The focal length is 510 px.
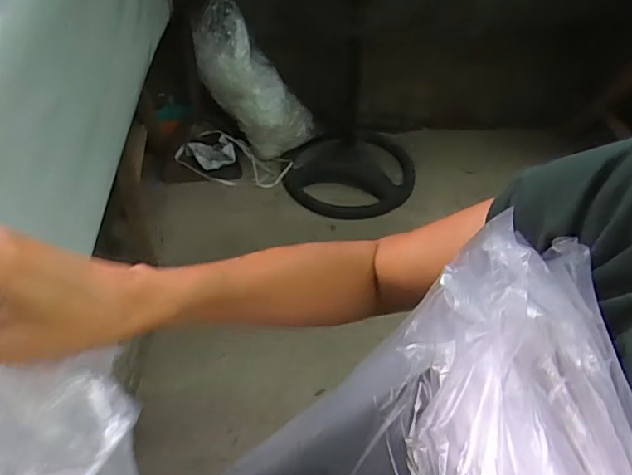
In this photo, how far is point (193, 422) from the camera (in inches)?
40.78

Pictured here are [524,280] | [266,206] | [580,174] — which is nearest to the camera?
[524,280]

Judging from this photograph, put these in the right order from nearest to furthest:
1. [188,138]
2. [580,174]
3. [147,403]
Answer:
[580,174]
[147,403]
[188,138]

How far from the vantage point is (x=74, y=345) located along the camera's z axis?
0.826 ft

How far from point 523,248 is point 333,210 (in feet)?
4.460

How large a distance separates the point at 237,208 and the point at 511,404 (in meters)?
1.431

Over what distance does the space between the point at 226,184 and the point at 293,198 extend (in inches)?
8.70

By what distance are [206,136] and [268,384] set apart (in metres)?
0.974

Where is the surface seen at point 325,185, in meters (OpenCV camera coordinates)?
(0.030, -0.165, 1.634)

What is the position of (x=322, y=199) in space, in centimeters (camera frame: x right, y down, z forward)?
(2.0, -11.9, 161.7)

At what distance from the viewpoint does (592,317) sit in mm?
214

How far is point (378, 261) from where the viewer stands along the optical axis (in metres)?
0.404

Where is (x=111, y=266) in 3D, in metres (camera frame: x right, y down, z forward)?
(-0.113, 0.016, 0.285)

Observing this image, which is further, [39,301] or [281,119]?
[281,119]

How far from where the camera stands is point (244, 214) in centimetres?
157.0

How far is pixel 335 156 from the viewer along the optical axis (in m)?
1.675

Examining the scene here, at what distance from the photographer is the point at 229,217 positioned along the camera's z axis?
155.0 centimetres

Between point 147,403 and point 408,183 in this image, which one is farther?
point 408,183

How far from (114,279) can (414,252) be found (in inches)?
8.17

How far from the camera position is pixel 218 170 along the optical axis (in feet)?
5.497

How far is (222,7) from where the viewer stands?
56.91 inches

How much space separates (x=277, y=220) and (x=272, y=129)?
0.295 metres

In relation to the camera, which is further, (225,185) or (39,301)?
(225,185)
